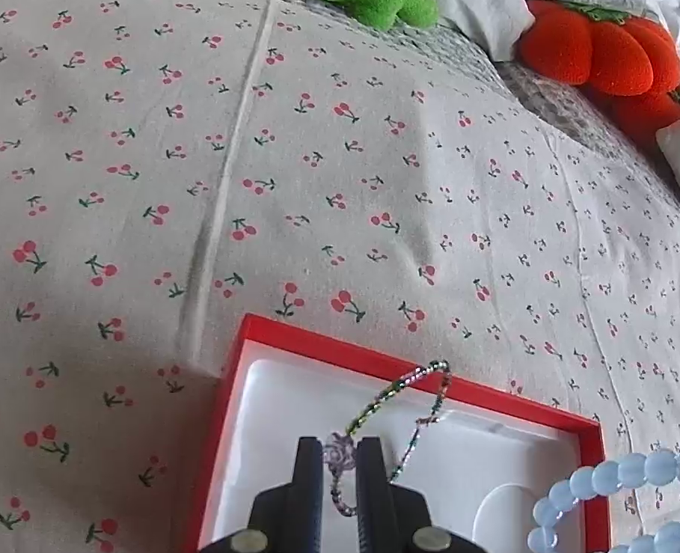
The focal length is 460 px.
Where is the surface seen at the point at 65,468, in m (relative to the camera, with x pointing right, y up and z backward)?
(-0.102, -0.068, -0.138)

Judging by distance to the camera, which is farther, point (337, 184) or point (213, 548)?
point (337, 184)

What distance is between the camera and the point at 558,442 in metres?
0.19

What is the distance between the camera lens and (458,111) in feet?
1.15

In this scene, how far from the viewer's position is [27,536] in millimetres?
116

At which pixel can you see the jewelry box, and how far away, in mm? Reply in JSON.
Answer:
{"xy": [274, 346], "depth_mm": 163}

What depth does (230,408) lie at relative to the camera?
14.5cm

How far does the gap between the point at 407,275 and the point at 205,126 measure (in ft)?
0.49

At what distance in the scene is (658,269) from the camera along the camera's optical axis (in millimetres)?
406

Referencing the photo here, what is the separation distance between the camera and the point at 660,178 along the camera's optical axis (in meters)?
0.65

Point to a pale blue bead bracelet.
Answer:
[619,518]

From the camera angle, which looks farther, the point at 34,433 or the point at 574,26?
the point at 574,26

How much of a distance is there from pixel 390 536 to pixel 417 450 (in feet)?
0.33

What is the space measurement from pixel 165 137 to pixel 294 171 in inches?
3.16

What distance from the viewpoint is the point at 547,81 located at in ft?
2.16

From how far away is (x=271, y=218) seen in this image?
0.25 metres

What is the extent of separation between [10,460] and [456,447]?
178mm

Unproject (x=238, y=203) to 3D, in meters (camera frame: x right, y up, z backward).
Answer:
(-0.055, 0.040, -0.245)

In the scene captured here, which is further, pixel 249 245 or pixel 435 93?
pixel 435 93
